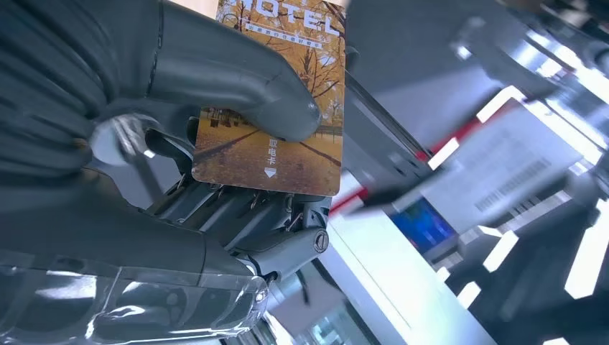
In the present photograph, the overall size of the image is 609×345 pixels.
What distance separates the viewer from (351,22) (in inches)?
76.21

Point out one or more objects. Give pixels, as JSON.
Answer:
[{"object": "room key card", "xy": [251, 159]}]

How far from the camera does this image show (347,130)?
4.690ft
